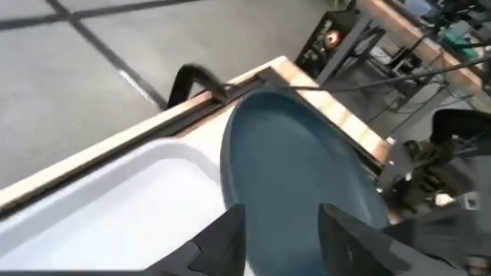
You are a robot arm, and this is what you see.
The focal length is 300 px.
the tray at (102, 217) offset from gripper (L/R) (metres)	left by 0.186
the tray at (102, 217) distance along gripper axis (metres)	0.193
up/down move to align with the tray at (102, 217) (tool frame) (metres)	down by 0.113
